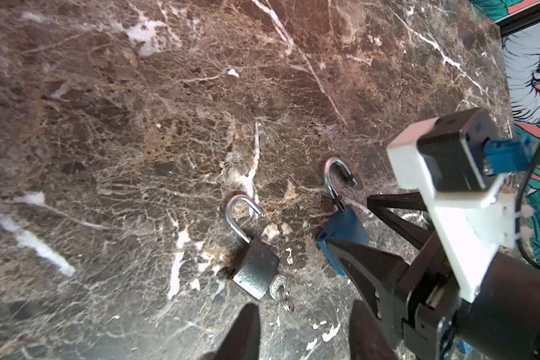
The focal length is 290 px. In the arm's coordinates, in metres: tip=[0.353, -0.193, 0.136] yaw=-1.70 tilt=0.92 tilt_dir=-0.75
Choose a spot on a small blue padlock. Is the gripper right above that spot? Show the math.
Small blue padlock: pixel (345, 227)
Where the gripper would land: (181, 274)
Gap right in the image ≈ 0.134 m
Gap up in the image ≈ 0.026 m
Image right, in the arm's axes = (cos(yaw), sin(yaw)) = (cos(-1.70), sin(-1.70)) = (-0.129, -0.992)
Image up, in the arm's axes = (-sin(yaw), cos(yaw)) = (0.992, -0.129)
Move = gap right × image right + gap up × image up = 0.134 × (-0.129, -0.992) + 0.026 × (0.992, -0.129) = (0.009, -0.136) m
Goal = tip + move = (0.353, -0.193) + (0.009, -0.136) = (0.362, -0.329) m
Length of the move = √(0.009² + (-0.136)²) = 0.136 m
Lined up (within 0.02 m)? 0.136 ≥ 0.02, so no
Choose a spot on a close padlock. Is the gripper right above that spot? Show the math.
Close padlock: pixel (258, 277)
Where the gripper would land: (181, 274)
Gap right in the image ≈ 0.049 m
Gap up in the image ≈ -0.005 m
Image right, in the arm's axes = (cos(yaw), sin(yaw)) = (cos(-1.70), sin(-1.70)) = (-0.129, -0.992)
Image up, in the arm's axes = (-sin(yaw), cos(yaw)) = (0.992, -0.129)
Move = gap right × image right + gap up × image up = 0.049 × (-0.129, -0.992) + (-0.005) × (0.992, -0.129) = (-0.011, -0.048) m
Goal = tip + move = (0.353, -0.193) + (-0.011, -0.048) = (0.342, -0.241) m
Length of the move = √((-0.011)² + (-0.048)²) = 0.049 m
Lined up (within 0.02 m)? 0.049 ≥ 0.02, so no
